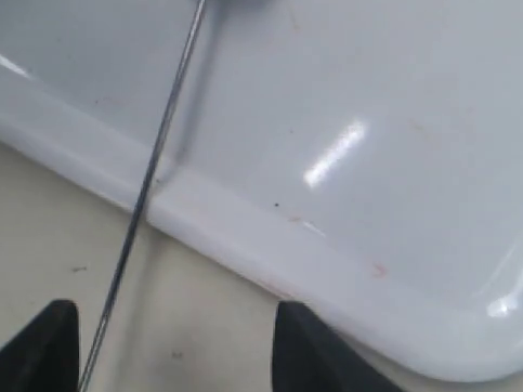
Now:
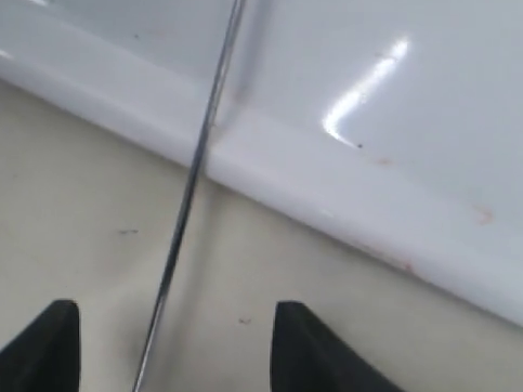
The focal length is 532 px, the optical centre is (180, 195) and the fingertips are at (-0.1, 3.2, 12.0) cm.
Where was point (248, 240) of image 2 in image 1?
[181, 282]
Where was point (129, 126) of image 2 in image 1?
[84, 176]
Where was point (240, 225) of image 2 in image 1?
[174, 269]
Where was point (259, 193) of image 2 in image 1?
[191, 239]
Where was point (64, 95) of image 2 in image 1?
[32, 148]
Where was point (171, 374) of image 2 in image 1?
out of view
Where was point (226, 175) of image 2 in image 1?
[164, 223]
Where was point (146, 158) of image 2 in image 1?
[97, 206]
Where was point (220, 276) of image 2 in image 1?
[156, 312]
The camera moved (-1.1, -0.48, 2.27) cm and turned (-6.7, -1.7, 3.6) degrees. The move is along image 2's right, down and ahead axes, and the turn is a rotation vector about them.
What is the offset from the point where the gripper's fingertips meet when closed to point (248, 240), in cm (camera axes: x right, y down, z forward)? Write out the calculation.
Match in image 1: (181, 282)
Lens distortion: small
Without the rotation = (181, 282) rotated by (6.7, 1.7, -3.6) degrees = (200, 218)
Parallax in x = 200 - 248 = -48 px
Pixels from centre = 200 - 180 = 20 px
Depth = (focal length * move right - pixels from centre * move ahead) / parallax = (532 * (-1.1) - 20 * 2.27) / (-48) = (-585.2 - 45.4) / (-48) = -630.6 / (-48) = 13.1 cm
Right of the camera = (x - centre x) * depth / focal length = (248 - 180) * 13.1 / 532 = 1.7 cm
Down from the camera = (y - centre y) * depth / focal length = (240 - 195) * 13.1 / 532 = 1.1 cm
Offset = (right, down, depth) - fingertips = (1.7, 1.1, 13.1) - (-0.1, 3.2, 12.0) = (1.8, -2.1, 1.1) cm
Would closing now pinch that exact spot? no
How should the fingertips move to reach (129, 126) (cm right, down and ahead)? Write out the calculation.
Match in image 1: (84, 176)
Lens distortion: small
Without the rotation = (84, 176) rotated by (6.7, 1.7, -3.6) degrees = (96, 119)
Parallax in x = 96 - 129 = -33 px
Pixels from centre = 96 - 180 = -84 px
Depth = (focal length * move right - pixels from centre * move ahead) / parallax = (532 * (-1.1) - (-84) * 2.27) / (-33) = (-585.2 - (-190.68)) / (-33) = -394.52 / (-33) = 12.0 cm
Right of the camera = (x - centre x) * depth / focal length = (129 - 180) * 12.0 / 532 = -1.2 cm
Down from the camera = (y - centre y) * depth / focal length = (126 - 195) * 12.0 / 532 = -1.6 cm
Offset = (right, down, depth) - fingertips = (-1.2, -1.6, 12.0) - (-0.1, 3.2, 12.0) = (-1.1, -4.8, 0.0) cm
Would closing now pinch that exact spot? no
